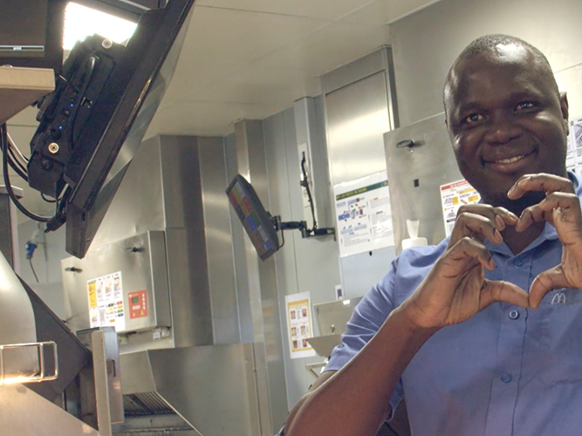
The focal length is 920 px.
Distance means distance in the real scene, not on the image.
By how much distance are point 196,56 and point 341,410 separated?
3.81 meters

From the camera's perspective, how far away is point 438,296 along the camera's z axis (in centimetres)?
108

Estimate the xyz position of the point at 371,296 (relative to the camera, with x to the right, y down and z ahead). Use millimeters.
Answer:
(117, 114, 1340)

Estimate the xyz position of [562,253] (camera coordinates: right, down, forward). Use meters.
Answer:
(0.33, 0.04, 1.09)

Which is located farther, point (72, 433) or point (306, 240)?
point (306, 240)

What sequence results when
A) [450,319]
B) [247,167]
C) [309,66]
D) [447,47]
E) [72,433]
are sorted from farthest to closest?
[247,167] > [309,66] > [447,47] > [72,433] > [450,319]

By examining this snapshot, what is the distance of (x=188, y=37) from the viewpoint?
179 inches

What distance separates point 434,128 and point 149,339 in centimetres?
306

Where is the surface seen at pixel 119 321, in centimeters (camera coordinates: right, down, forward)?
(-116, 71, 638)

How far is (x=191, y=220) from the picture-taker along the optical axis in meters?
6.36

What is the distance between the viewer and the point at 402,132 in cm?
422

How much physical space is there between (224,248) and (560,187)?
17.7 feet

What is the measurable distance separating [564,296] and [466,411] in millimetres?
188

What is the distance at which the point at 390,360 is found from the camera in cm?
116

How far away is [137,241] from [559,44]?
135 inches

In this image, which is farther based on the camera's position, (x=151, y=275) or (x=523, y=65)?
(x=151, y=275)

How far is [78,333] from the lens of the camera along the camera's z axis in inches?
60.1

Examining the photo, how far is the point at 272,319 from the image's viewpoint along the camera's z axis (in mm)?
5927

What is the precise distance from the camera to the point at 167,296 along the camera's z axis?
6.15 m

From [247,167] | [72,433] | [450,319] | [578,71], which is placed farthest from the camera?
[247,167]

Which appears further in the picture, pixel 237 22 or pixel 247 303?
pixel 247 303

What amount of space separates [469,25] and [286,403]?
2.81 m

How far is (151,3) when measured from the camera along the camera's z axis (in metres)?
1.43
